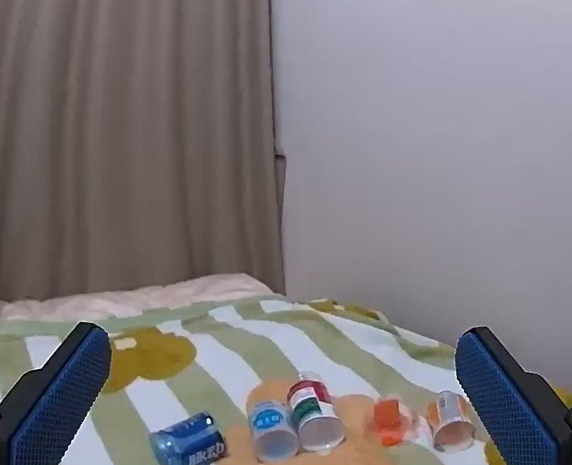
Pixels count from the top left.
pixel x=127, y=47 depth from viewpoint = 107.4 centimeters
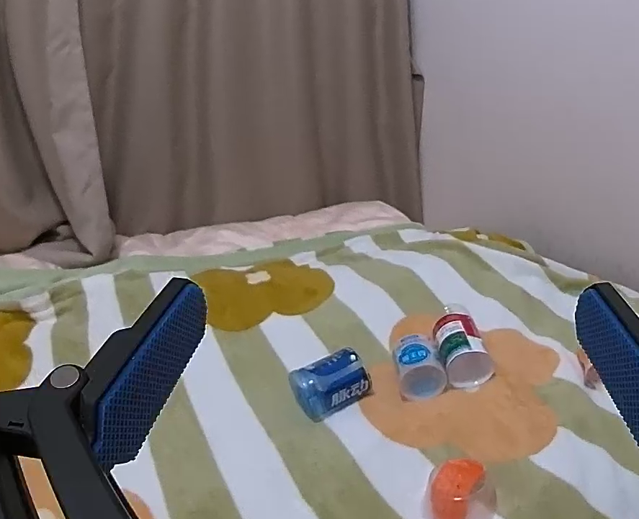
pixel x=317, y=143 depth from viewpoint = 124.6 centimeters
